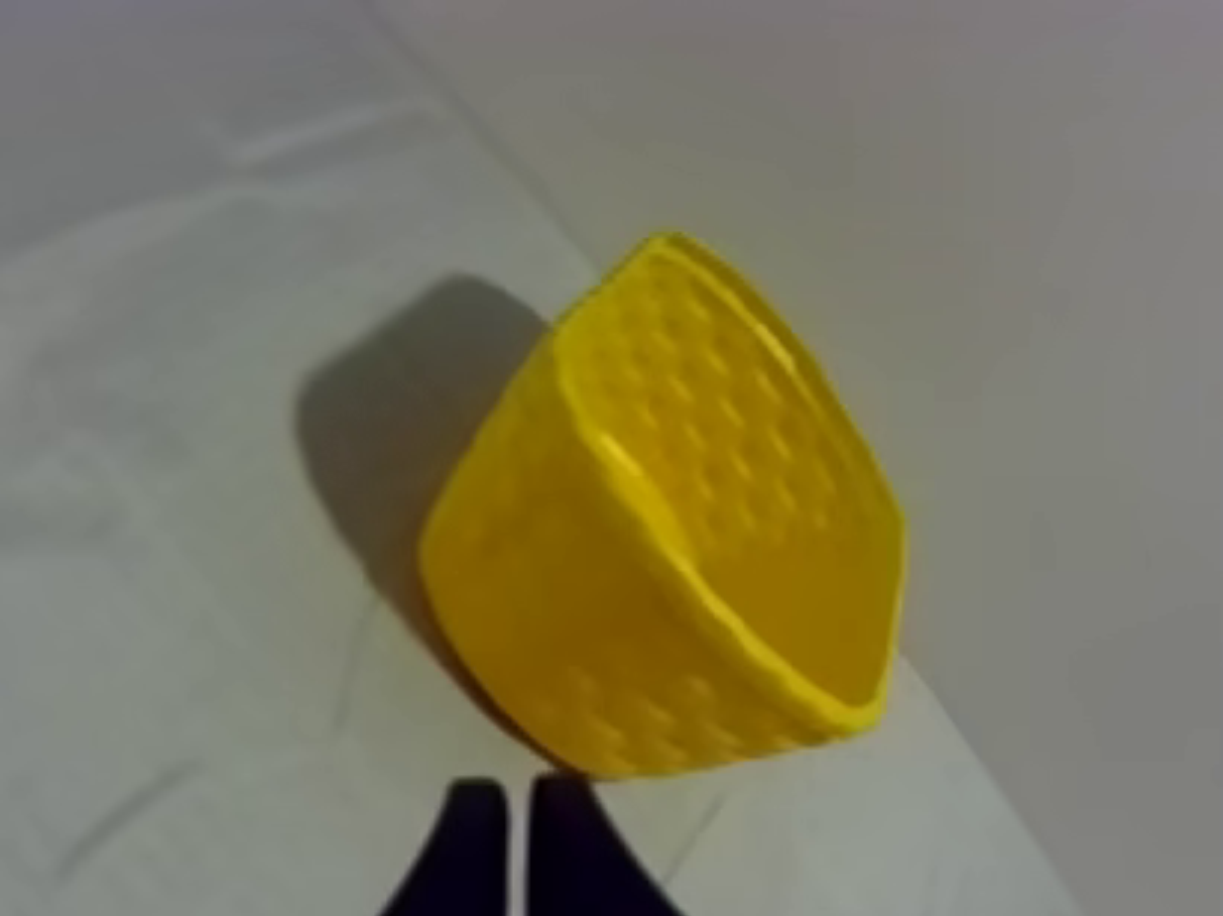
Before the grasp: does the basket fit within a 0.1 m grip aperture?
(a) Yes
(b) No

b

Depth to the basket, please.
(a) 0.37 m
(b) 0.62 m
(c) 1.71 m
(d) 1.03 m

a

